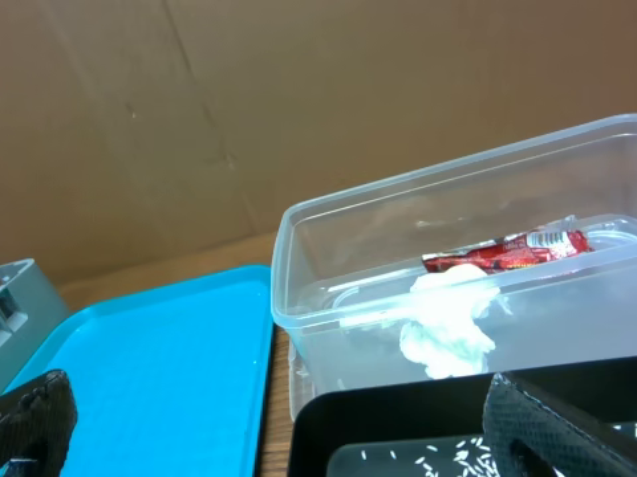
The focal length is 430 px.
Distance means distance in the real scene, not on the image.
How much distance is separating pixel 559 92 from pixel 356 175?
0.263 metres

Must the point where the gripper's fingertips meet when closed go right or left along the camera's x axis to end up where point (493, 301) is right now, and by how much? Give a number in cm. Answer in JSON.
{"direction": "right", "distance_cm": 11.0}

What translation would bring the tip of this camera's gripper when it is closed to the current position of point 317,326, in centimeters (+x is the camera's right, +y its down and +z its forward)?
(0.8, 1.7, 16.0)

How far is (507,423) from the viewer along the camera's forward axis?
0.295 feet

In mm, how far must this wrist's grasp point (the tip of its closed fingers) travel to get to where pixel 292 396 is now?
255

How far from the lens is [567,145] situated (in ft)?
1.284

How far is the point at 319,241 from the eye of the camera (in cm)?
42.2

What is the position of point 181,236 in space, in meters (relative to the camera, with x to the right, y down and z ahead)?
(-0.214, -0.003, 0.654)

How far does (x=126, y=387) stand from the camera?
0.402m

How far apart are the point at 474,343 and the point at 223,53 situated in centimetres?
44.7

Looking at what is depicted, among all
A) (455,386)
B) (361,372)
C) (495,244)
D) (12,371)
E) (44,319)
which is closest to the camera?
(455,386)

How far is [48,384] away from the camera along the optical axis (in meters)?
0.081

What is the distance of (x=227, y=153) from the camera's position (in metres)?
0.591

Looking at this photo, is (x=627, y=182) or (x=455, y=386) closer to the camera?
(x=455, y=386)

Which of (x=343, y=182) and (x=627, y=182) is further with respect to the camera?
(x=343, y=182)

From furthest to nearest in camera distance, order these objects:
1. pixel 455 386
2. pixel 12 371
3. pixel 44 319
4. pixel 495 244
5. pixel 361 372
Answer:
pixel 44 319
pixel 12 371
pixel 495 244
pixel 361 372
pixel 455 386

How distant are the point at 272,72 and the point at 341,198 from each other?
234 millimetres

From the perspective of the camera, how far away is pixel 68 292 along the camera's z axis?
67.2cm

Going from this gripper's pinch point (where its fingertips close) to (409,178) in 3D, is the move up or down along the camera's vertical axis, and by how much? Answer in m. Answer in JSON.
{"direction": "up", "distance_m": 0.090}

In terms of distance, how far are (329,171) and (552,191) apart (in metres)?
0.279

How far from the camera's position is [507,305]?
0.262 metres

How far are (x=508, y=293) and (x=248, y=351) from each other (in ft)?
0.783

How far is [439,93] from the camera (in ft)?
1.808

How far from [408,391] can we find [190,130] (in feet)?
1.494

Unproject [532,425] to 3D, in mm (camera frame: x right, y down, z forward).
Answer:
(38, 34, 81)

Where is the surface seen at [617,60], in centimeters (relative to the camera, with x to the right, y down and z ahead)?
(34.5, -20.7, 52.9)

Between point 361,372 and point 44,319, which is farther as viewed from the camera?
point 44,319
